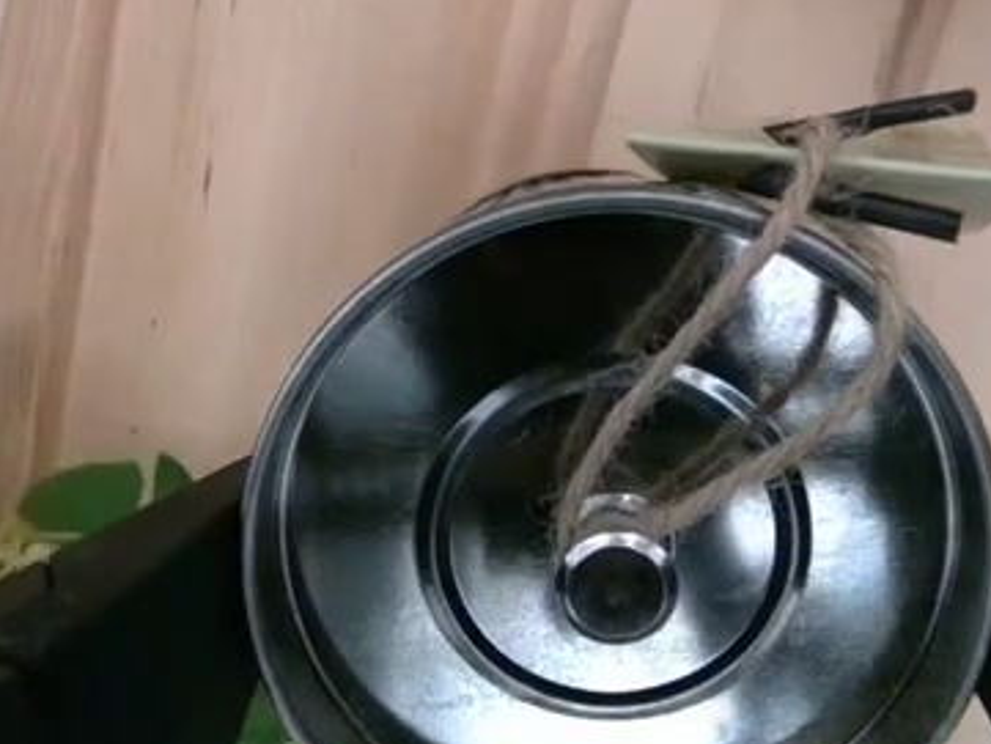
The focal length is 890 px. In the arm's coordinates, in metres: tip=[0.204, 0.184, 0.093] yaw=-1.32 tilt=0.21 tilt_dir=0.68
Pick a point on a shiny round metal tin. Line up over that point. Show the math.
Shiny round metal tin: pixel (756, 709)
Where the gripper would land: (611, 499)
Offset right in the picture ≈ 0.016 m
Offset up in the picture ≈ -0.015 m
Picture right, in the arm's axes = (cos(yaw), sin(yaw)) = (cos(-1.32), sin(-1.32)) = (0.248, -0.969)
Picture up, in the arm's axes = (-sin(yaw), cos(yaw)) = (0.969, 0.248)
Move = offset right × picture right + offset up × picture up = 0.016 × (0.248, -0.969) + (-0.015) × (0.969, 0.248) = (-0.011, -0.019) m
Goal = tip + move = (0.204, 0.184) + (-0.011, -0.019) = (0.193, 0.165) m
Distance to move = √((-0.011)² + (-0.019)²) = 0.022 m
Already lined up (within 0.02 m)? 0.022 ≥ 0.02, so no
